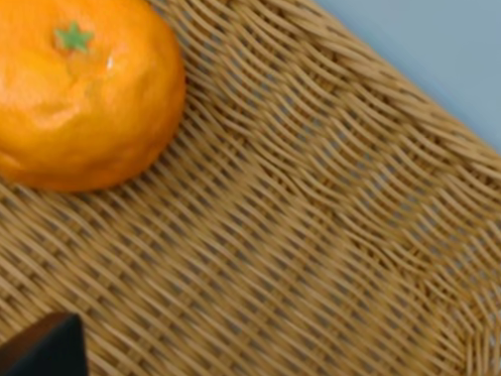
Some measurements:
Is the orange located at column 82, row 77 leftwards compared to the claw? Reply YES or NO. YES.
How much further along its pointing direction must the tool tip go to reach the level of the orange located at column 82, row 77, in cm? A rough figure will do. The orange located at column 82, row 77 is 8 centimetres ahead.
How far up or down in the gripper frame must the TCP shift to be aligned with the orange located at column 82, row 77, in cm? A rough figure will do. Jog 4 centimetres up.
